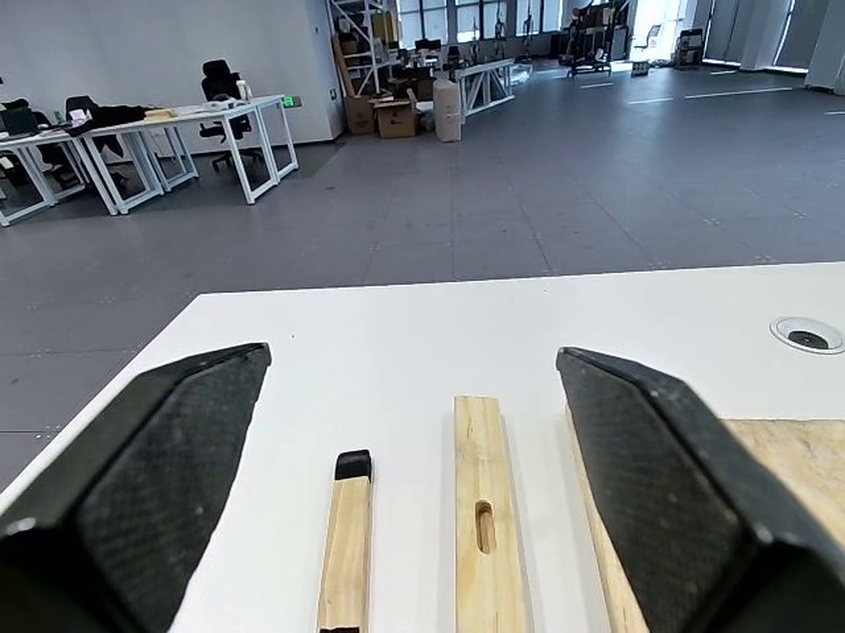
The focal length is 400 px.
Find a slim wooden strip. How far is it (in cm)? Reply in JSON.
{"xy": [489, 566], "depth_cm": 22.1}
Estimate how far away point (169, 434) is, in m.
0.063
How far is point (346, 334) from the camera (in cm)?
44.0
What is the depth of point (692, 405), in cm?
6.2
